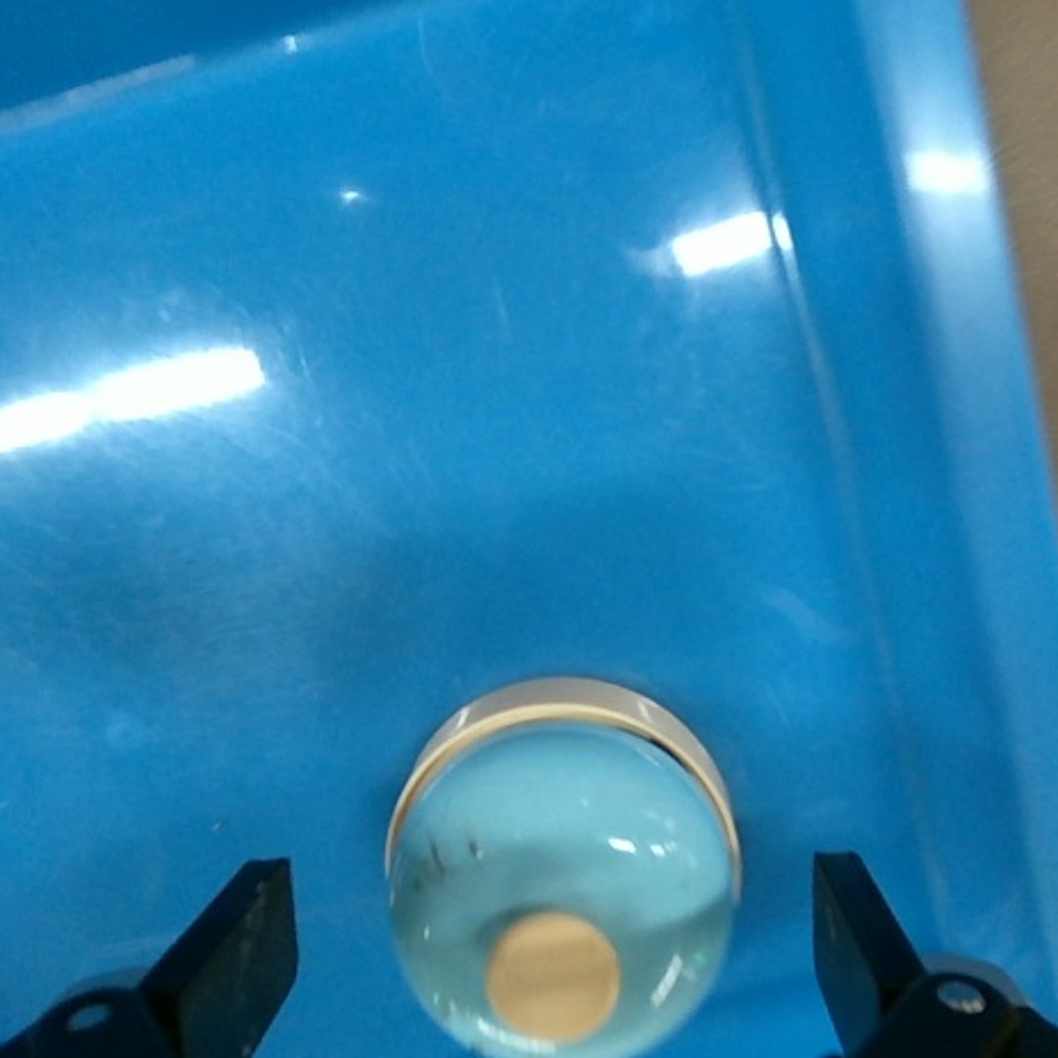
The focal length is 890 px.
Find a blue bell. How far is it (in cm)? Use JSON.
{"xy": [562, 874], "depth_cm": 13.6}
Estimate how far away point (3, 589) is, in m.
0.17
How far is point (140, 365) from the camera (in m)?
0.16
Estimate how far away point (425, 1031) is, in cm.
18.2
